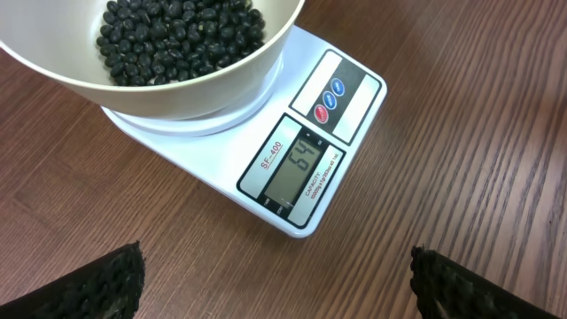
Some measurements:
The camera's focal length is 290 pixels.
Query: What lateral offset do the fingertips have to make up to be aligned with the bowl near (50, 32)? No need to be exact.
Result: 14 cm left.
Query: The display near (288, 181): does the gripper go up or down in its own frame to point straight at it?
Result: Down.
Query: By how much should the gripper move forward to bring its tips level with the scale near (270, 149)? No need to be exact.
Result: Roughly 12 cm.
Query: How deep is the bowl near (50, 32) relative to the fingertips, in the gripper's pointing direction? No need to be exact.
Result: Roughly 11 cm.
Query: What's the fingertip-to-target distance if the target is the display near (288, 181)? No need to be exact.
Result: Roughly 11 cm.
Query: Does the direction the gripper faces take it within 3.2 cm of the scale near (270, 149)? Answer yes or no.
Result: Yes.
